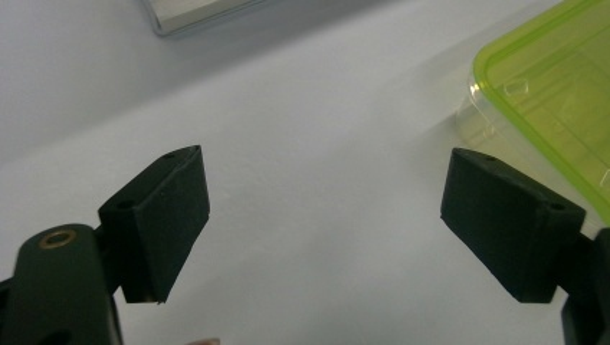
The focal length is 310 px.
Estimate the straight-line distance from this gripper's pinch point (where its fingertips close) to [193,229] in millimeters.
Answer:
46

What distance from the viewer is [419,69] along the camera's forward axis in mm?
213

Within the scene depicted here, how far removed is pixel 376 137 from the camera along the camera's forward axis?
0.192 meters

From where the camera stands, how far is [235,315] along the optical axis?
0.497 ft

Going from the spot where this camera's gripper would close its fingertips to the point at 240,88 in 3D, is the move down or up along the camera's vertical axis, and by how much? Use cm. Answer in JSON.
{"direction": "up", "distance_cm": 5.0}

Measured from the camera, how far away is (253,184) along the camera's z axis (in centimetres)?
17.7

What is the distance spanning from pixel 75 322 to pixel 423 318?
0.151 m

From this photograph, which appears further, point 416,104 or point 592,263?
point 416,104

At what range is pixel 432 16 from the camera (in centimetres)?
23.2

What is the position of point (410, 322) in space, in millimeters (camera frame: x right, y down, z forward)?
(52, 75, 154)

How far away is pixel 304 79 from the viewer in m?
0.205

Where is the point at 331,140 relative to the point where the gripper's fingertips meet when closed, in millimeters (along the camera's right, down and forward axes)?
(11, -15, 82)

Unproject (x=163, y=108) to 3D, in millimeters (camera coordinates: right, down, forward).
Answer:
(-88, -40, 192)

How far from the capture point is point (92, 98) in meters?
0.193

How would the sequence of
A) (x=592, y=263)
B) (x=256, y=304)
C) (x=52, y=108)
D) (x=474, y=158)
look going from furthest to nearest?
(x=52, y=108) → (x=256, y=304) → (x=474, y=158) → (x=592, y=263)

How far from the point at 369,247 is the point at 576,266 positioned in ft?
0.335

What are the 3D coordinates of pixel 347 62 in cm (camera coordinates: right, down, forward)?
(2.9, -7.5, 21.2)

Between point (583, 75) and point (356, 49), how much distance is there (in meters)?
0.159

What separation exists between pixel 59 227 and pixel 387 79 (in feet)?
0.632

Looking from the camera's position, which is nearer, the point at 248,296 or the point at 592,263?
the point at 592,263

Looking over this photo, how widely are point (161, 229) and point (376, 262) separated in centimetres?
11.8

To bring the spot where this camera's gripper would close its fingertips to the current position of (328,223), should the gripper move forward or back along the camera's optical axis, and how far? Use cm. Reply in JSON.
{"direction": "forward", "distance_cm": 6.3}

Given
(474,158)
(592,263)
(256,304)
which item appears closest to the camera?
(592,263)

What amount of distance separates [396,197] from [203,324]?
12.0 centimetres

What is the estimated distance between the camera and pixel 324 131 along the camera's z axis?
7.55 inches

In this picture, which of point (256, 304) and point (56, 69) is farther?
point (56, 69)

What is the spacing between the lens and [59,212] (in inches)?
6.53
